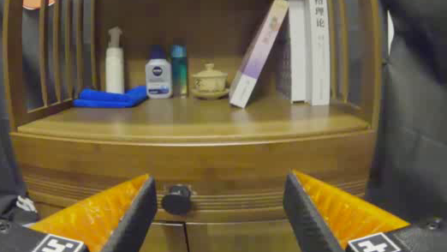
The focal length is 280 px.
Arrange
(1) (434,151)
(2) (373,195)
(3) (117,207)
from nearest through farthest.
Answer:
(3) (117,207), (1) (434,151), (2) (373,195)

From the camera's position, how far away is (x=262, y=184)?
14.19 inches

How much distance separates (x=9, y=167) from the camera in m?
0.993

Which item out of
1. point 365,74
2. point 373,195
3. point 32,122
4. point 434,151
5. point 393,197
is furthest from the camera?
point 373,195

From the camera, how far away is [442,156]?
64.3cm

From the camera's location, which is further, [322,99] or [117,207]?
[322,99]

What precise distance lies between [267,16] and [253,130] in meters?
0.255

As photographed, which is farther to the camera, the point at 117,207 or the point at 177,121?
the point at 177,121

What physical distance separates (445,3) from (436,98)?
1.100ft

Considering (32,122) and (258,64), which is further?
(258,64)

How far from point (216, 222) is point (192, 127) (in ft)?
0.534

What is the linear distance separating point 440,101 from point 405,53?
0.254m

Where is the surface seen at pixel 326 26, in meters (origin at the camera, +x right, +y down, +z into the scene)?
(0.189, -0.199, 0.443)

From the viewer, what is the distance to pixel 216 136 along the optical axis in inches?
14.11

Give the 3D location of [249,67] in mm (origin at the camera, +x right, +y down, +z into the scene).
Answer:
(48, -121, 488)

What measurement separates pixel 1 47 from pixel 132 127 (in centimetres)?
106.4

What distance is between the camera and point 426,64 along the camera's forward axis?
2.284 feet

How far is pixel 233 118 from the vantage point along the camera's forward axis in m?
0.447

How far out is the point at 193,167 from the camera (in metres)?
0.353

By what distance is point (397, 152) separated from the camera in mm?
848

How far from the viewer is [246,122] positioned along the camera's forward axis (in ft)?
1.366

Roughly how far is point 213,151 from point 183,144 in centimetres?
3.9

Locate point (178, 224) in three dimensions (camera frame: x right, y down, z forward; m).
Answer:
(-0.064, 0.169, 0.379)
